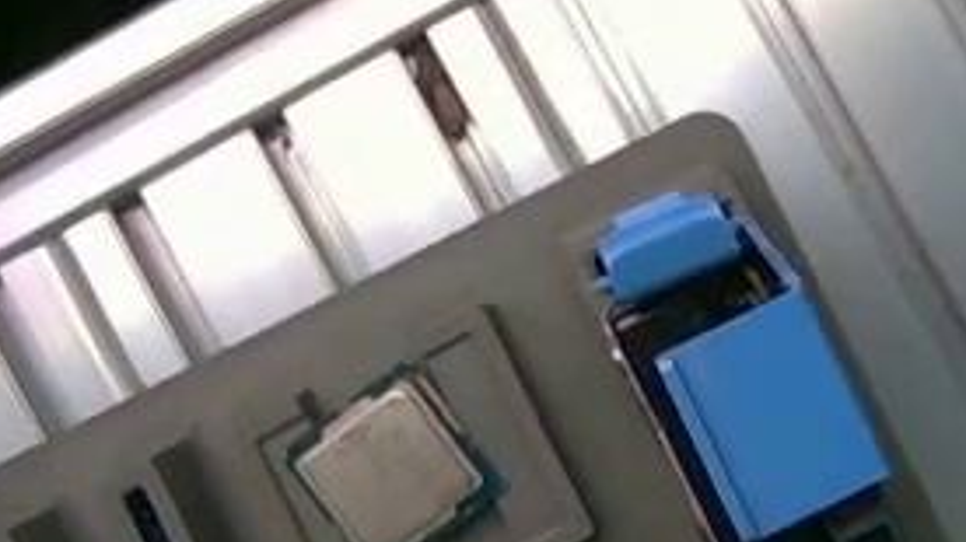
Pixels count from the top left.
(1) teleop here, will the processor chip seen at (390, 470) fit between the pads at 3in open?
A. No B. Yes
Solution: B.
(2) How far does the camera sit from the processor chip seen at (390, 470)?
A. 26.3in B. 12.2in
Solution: B.
